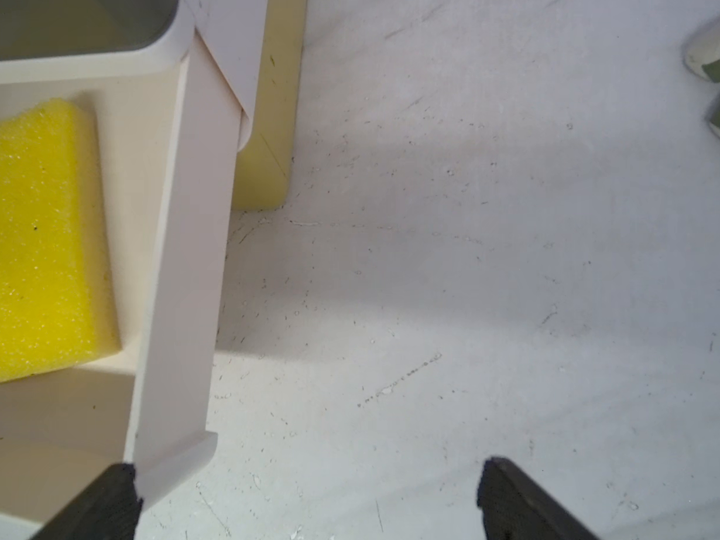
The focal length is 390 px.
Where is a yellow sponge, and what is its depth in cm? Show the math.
Position in the image: (32, 279)
Endpoints: (9, 118), (38, 372)
Span in the image = √((38 - 9)² + (372 - 118)²) = 256 px
Actual span ≈ 11.5 cm
Distance = focal length × actual span / span in the image = 390 × 11.5 / 256 = 17.5 cm
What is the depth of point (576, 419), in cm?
20.5
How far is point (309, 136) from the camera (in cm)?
27.2
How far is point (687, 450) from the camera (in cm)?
19.3
